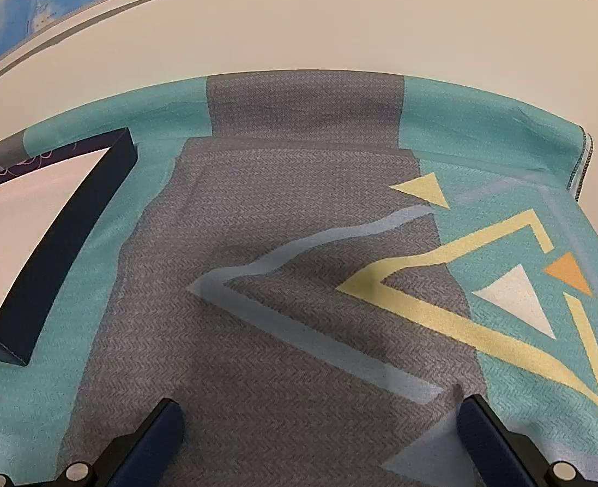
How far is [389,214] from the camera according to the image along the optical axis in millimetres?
175

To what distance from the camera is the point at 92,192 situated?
0.198 m

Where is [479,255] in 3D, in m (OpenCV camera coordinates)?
(0.090, 0.003, 0.151)

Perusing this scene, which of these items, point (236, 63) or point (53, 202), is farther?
point (236, 63)

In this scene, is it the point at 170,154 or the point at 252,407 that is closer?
the point at 252,407

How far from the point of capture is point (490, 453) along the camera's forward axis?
6.9 centimetres

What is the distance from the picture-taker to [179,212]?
0.189 meters

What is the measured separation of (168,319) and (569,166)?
0.363 meters

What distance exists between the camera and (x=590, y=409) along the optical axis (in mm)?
86

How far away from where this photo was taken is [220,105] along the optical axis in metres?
0.279

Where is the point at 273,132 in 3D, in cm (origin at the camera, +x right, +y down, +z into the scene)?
(-2.3, -10.1, 29.2)

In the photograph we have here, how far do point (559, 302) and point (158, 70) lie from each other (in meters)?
0.359

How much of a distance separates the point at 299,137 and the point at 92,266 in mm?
197

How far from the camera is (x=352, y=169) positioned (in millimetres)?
210

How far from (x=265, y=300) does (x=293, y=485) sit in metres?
0.075

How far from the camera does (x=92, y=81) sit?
0.906 ft

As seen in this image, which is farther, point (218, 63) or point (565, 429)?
point (218, 63)

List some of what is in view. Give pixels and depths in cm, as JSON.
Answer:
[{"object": "box", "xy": [44, 281], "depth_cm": 15.0}]
